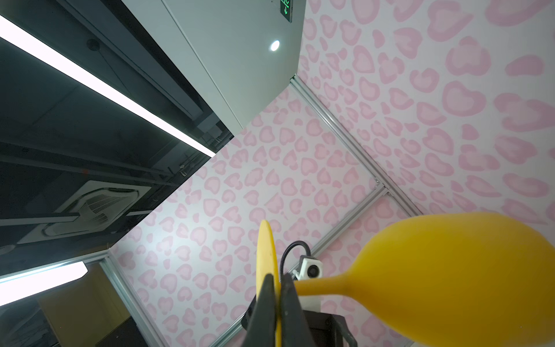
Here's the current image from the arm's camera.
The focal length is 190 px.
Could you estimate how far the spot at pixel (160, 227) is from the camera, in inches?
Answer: around 31.8 inches
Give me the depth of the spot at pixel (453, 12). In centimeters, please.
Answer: around 30.3 centimeters
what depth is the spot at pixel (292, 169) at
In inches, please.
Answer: around 31.7 inches
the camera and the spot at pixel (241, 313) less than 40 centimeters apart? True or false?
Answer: false
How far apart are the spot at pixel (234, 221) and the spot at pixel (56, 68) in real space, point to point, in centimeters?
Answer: around 139.6 centimeters
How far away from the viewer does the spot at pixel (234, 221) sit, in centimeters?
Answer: around 79.6 centimeters
